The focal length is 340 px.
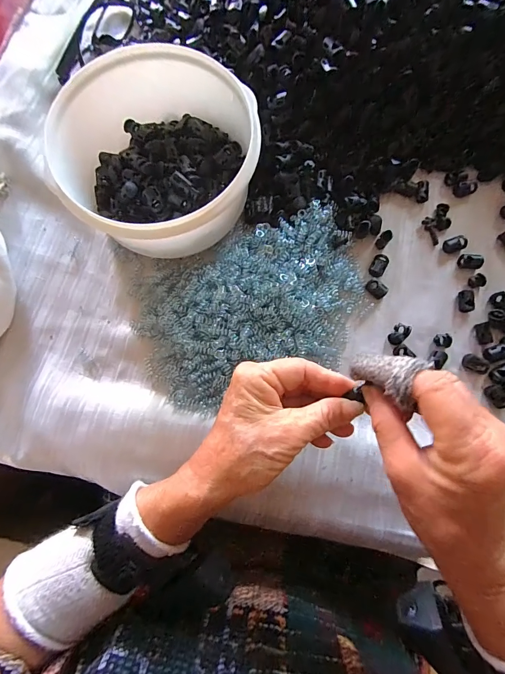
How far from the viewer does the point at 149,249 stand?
0.302 m

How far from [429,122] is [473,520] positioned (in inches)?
13.68

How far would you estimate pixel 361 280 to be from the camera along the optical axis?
32.1 centimetres

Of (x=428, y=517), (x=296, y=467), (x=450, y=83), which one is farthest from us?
(x=450, y=83)

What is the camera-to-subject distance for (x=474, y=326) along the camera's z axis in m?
0.317

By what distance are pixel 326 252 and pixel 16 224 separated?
30.5 centimetres

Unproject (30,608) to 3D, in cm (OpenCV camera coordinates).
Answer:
(-13.9, 17.0, 21.2)

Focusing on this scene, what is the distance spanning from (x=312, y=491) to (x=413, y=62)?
1.273ft

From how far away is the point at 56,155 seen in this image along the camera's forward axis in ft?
0.859

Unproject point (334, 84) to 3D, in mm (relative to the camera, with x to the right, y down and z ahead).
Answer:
(72, -223, 300)

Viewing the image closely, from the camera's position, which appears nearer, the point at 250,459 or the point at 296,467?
the point at 250,459

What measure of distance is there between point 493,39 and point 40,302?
47.6 cm

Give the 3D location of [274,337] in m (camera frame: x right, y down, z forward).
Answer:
(0.019, 0.000, 0.295)

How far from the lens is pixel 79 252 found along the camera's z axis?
32.7cm

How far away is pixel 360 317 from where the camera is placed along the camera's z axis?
31.6 centimetres

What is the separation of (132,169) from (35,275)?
137 millimetres

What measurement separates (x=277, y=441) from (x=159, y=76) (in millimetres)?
330

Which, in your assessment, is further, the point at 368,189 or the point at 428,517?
the point at 368,189

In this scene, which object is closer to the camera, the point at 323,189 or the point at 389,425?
the point at 389,425

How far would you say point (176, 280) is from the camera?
1.024ft

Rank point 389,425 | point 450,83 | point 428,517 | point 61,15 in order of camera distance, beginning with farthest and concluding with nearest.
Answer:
point 61,15, point 450,83, point 389,425, point 428,517

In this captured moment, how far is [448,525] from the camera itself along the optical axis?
175 mm

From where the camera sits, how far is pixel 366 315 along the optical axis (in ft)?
1.039
